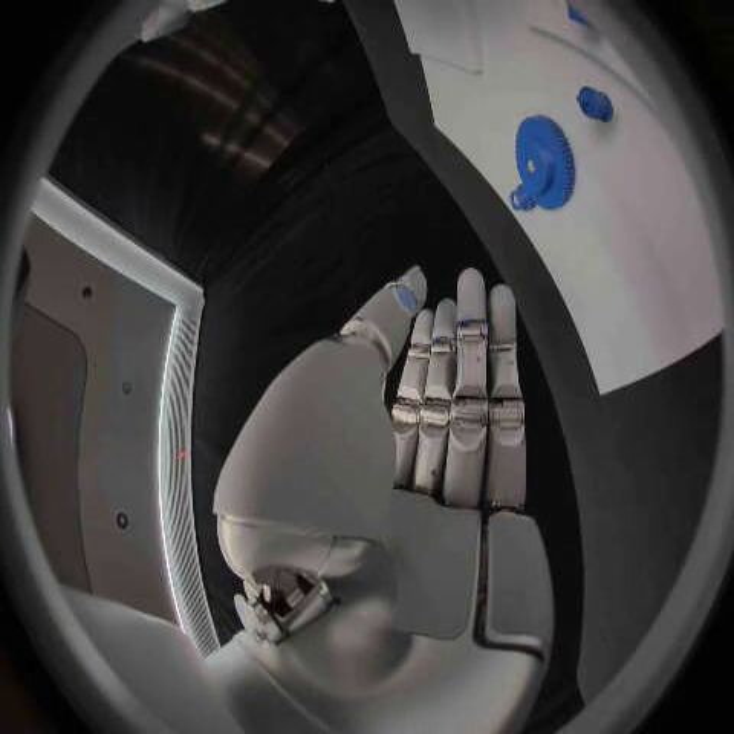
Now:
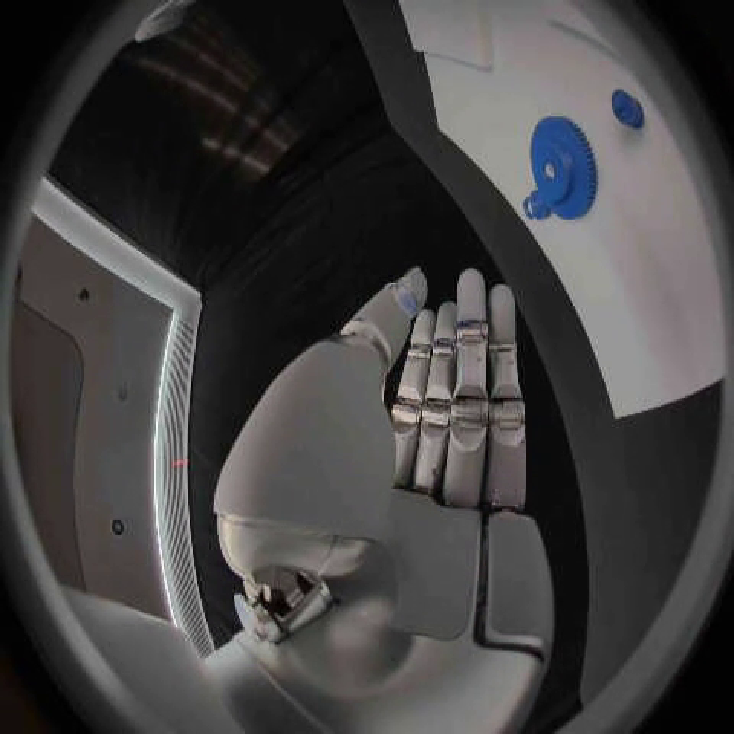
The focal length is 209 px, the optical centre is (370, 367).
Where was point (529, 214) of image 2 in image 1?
[516, 206]
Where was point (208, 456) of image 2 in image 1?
[211, 449]
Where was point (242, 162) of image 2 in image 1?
[243, 158]
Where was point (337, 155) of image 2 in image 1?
[337, 151]
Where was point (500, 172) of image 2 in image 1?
[490, 167]
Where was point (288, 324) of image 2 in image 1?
[289, 318]
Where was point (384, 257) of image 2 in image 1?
[384, 251]
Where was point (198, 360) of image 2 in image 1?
[200, 355]
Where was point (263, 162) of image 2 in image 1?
[264, 158]
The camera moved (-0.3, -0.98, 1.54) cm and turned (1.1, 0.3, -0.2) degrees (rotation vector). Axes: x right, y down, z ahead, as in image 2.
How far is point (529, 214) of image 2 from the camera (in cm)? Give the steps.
Same point in image 1: (516, 206)
Lens distortion: too large to triangulate
Estimated depth ≈ 12.3 cm
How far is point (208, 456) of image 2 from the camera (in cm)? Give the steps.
Same point in image 1: (211, 449)
Lens distortion: too large to triangulate
Estimated depth ≈ 99.9 cm
